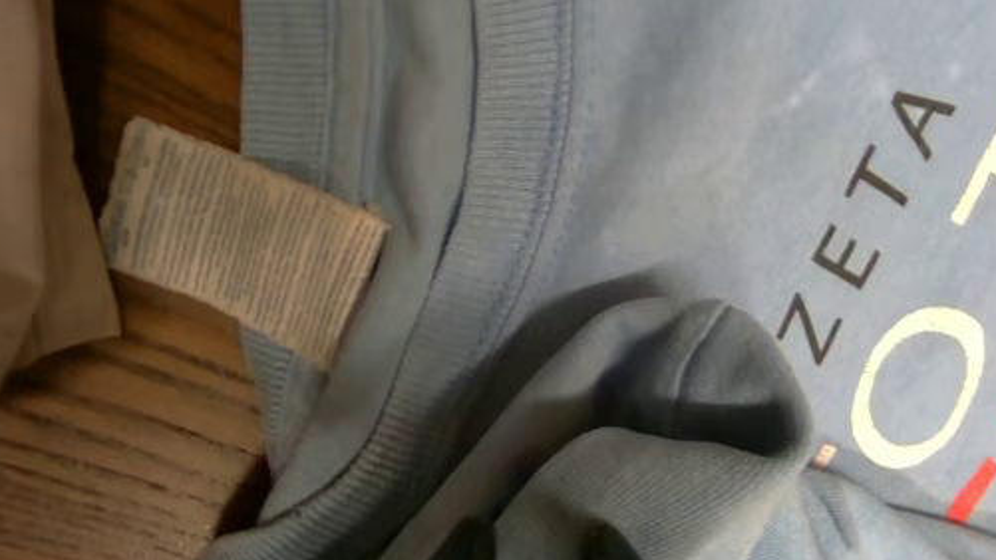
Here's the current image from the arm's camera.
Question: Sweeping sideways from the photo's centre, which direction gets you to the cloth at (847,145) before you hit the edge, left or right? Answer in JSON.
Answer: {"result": "right"}

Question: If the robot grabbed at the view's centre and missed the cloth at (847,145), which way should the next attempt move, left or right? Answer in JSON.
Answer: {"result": "right"}

